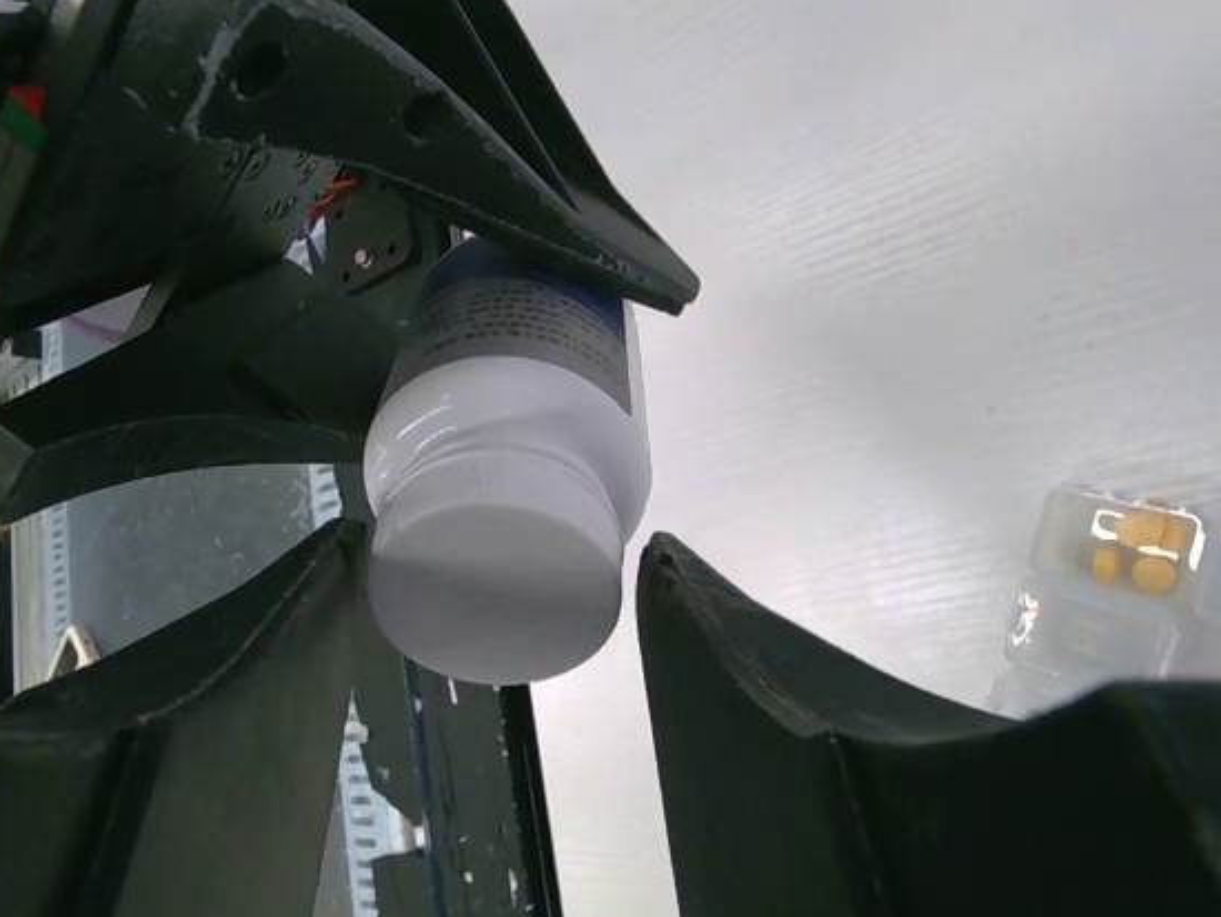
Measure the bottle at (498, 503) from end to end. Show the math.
True span ≈ 7.6 cm
Edge pixels: (455, 678), (556, 275)
Span in pixels = √((556 − 455)² + (678 − 275)²) = 415 px
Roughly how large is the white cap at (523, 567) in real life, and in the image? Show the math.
True span ≈ 3.7 cm
Edge pixels: (371, 567), (620, 567)
Span in pixels = 620 − 371 = 249 px
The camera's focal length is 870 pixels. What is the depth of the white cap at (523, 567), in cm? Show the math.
Distance from the camera = focal length × true span / span in pixels = 870 × 3.7 / 249 = 12.9 cm
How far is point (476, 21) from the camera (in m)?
0.18
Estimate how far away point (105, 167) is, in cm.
12.0
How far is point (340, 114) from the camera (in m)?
0.12
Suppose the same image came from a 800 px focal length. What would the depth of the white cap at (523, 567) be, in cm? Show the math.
Distance from the camera = focal length × true span / span in pixels = 800 × 3.7 / 249 = 11.9 cm
